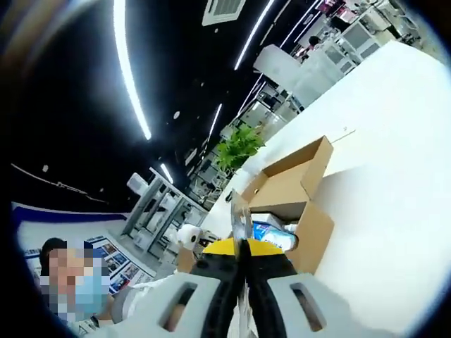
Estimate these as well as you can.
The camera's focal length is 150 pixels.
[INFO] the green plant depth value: 0.91 m
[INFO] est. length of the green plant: 0.33 m
